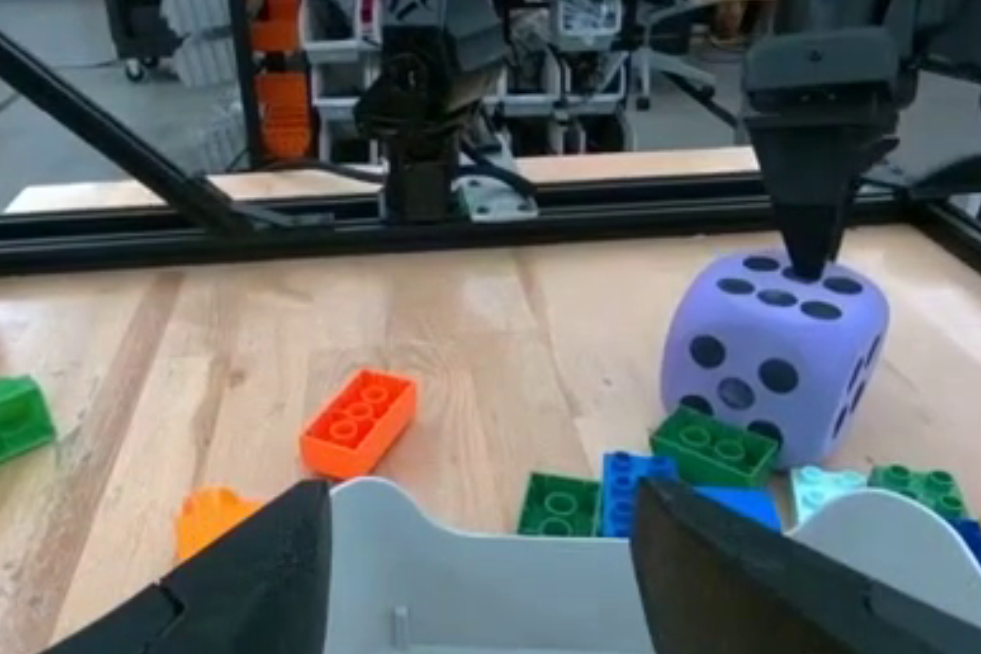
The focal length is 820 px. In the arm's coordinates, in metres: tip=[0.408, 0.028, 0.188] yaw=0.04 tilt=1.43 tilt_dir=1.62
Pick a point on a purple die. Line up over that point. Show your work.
Purple die: at (776, 338)
Going straight down, the gripper lands: below the picture
Error right in the picture ≈ 0.145 m
Error up in the picture ≈ 0.229 m
Picture right, in the arm's axes = (cos(yaw), sin(yaw)) = (cos(0.04), sin(0.04)) = (0.999, 0.040)
Picture up, in the arm's axes = (-sin(yaw), cos(yaw)) = (-0.040, 0.999)
Move = error right × picture right + error up × picture up = 0.145 × (0.999, 0.040) + 0.229 × (-0.040, 0.999) = (0.136, 0.235) m
New position = tip + move = (0.408, 0.028) + (0.136, 0.235) = (0.544, 0.263) m
Length of the move = √(0.136² + 0.235²) = 0.272 m
Already lined up (within 0.02 m)? 0.272 ≥ 0.02, so no
